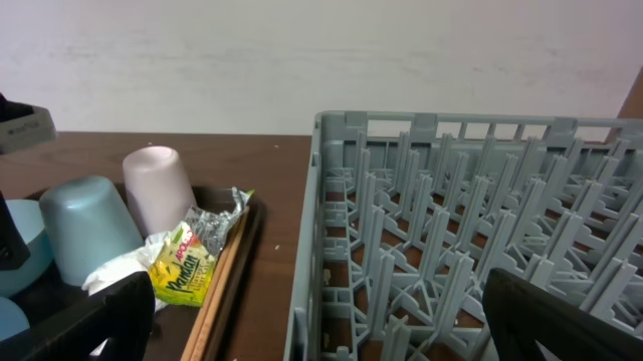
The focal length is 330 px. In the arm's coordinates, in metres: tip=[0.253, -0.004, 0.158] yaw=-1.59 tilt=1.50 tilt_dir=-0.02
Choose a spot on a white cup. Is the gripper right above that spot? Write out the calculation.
White cup: pixel (157, 184)
Where the gripper would land: below the picture
Error right in the picture ~ -0.165 m
Error up in the picture ~ 0.217 m
Picture right, in the arm's axes = (cos(yaw), sin(yaw)) = (cos(-1.59), sin(-1.59)) = (-0.019, -1.000)
Picture up, in the arm's axes = (-sin(yaw), cos(yaw)) = (1.000, -0.019)
Move = error right * picture right + error up * picture up = -0.165 * (-0.019, -1.000) + 0.217 * (1.000, -0.019) = (0.220, 0.161) m
New position = tip + move = (0.253, -0.004) + (0.220, 0.161) = (0.473, 0.157) m
Length of the move = sqrt(0.220**2 + 0.161**2) = 0.273 m
Lined up (within 0.02 m)? 0.273 >= 0.02, so no
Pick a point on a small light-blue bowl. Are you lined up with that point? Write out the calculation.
Small light-blue bowl: pixel (18, 281)
Where the gripper would land: below the picture
Error right in the picture ~ -0.252 m
Error up in the picture ~ 0.127 m
Picture right, in the arm's axes = (cos(yaw), sin(yaw)) = (cos(-1.59), sin(-1.59)) = (-0.019, -1.000)
Picture up, in the arm's axes = (-sin(yaw), cos(yaw)) = (1.000, -0.019)
Move = error right * picture right + error up * picture up = -0.252 * (-0.019, -1.000) + 0.127 * (1.000, -0.019) = (0.132, 0.250) m
New position = tip + move = (0.253, -0.004) + (0.132, 0.250) = (0.385, 0.246) m
Length of the move = sqrt(0.132**2 + 0.250**2) = 0.283 m
Lined up (within 0.02 m)? 0.283 >= 0.02, so no
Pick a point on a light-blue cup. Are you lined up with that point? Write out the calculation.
Light-blue cup: pixel (90, 227)
Where the gripper would land: below the picture
Error right in the picture ~ -0.198 m
Error up in the picture ~ 0.156 m
Picture right, in the arm's axes = (cos(yaw), sin(yaw)) = (cos(-1.59), sin(-1.59)) = (-0.019, -1.000)
Picture up, in the arm's axes = (-sin(yaw), cos(yaw)) = (1.000, -0.019)
Move = error right * picture right + error up * picture up = -0.198 * (-0.019, -1.000) + 0.156 * (1.000, -0.019) = (0.160, 0.195) m
New position = tip + move = (0.253, -0.004) + (0.160, 0.195) = (0.413, 0.191) m
Length of the move = sqrt(0.160**2 + 0.195**2) = 0.252 m
Lined up (within 0.02 m)? 0.252 >= 0.02, so no
